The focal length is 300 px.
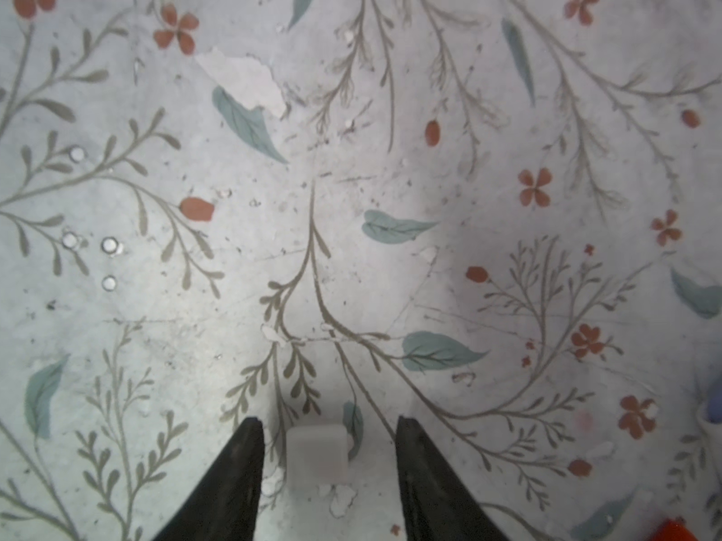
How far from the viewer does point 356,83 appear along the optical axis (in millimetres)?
103

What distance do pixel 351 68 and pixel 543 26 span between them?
70 mm

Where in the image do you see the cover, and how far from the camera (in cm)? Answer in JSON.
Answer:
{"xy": [318, 452], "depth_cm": 10.9}

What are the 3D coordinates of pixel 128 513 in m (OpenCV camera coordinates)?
(-0.082, 0.080, 0.099)

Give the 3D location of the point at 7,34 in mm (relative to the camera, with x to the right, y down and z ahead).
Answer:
(-111, -69, 82)

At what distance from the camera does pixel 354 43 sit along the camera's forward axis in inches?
4.00

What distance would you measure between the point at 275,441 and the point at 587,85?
0.164 metres

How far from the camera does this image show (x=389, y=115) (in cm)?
10.5

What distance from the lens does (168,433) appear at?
0.327 feet

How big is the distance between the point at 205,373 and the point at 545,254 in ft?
0.422

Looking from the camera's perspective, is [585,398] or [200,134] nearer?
[200,134]

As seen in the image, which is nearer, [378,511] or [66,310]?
[66,310]

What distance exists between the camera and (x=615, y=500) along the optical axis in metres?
0.132

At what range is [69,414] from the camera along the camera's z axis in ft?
0.307

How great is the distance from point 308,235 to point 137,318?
64 mm

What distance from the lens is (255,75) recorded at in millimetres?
96

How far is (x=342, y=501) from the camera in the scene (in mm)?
112
